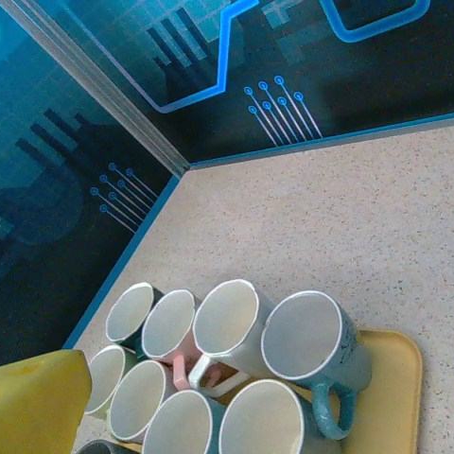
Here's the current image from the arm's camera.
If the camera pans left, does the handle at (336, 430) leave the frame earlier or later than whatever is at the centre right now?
earlier
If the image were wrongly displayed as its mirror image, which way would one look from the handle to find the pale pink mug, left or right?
right
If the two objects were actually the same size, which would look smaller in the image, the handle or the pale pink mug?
the pale pink mug
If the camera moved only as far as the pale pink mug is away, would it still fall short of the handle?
no
